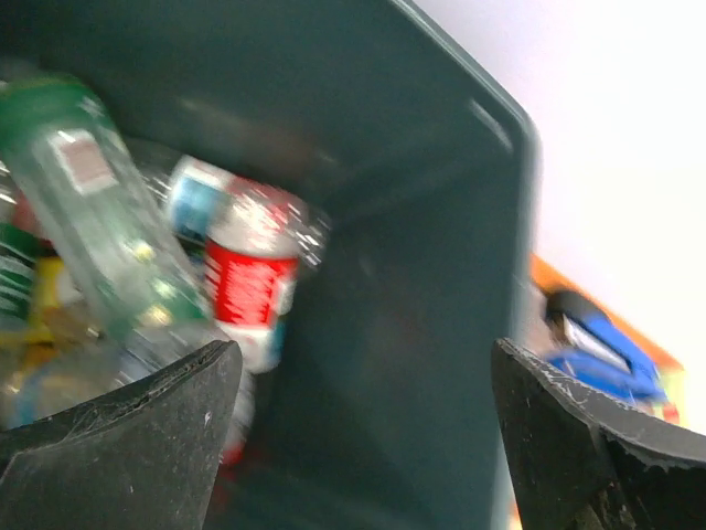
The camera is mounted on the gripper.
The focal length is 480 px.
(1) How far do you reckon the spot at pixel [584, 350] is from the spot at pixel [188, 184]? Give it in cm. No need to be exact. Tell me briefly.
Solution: Best guess: 31 cm.
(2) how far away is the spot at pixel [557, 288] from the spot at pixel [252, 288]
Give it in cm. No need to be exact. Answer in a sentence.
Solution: The distance is about 22 cm.
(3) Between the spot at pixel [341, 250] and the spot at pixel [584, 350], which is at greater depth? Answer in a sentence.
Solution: The spot at pixel [341, 250] is farther.
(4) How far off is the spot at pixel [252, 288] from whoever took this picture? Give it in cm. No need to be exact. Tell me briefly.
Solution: Approximately 32 cm.
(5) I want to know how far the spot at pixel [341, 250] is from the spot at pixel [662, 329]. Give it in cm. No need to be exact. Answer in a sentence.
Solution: They're about 42 cm apart.
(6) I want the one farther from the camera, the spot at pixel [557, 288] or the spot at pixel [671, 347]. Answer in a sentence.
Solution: The spot at pixel [671, 347] sits farther back.
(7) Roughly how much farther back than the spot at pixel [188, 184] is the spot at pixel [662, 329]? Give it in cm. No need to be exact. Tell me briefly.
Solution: 19 cm farther.
